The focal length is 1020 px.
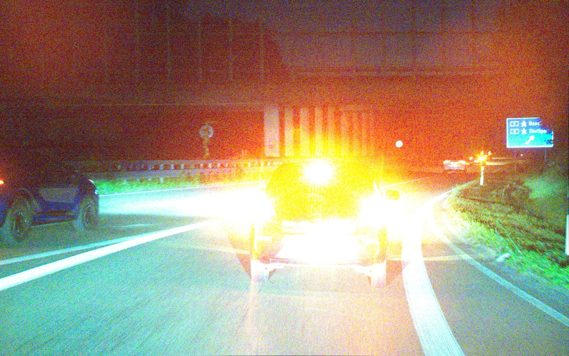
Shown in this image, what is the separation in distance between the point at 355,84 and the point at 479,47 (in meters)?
8.64

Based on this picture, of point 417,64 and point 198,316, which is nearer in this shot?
point 198,316

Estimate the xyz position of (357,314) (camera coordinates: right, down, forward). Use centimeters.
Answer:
(76, 142, 1034)

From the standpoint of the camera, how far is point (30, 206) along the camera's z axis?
55.1ft

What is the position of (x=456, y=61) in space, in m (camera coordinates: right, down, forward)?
(11.45, -7.39, 66.76)

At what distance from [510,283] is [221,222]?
35.5 feet

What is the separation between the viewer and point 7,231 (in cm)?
1606

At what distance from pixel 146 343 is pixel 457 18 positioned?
60.8 m

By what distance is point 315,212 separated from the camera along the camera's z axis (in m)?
10.9

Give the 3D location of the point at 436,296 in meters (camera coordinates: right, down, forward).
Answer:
(1.82, 1.43, 12.00)

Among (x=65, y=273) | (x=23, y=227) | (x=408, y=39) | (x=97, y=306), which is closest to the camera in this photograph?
(x=97, y=306)

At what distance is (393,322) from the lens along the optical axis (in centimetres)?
1011

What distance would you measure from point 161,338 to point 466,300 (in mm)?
4429

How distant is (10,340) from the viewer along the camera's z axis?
8425 millimetres

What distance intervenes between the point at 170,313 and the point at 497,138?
174 ft

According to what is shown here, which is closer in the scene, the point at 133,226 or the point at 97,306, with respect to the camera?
the point at 97,306

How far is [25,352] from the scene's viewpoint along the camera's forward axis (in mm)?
7976

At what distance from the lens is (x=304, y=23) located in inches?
2599

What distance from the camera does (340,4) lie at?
217 ft

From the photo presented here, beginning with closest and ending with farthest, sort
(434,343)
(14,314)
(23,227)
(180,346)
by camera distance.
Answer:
(180,346) < (434,343) < (14,314) < (23,227)

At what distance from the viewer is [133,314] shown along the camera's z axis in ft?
33.0

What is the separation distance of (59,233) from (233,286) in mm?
6784

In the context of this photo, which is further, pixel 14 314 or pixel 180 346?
pixel 14 314
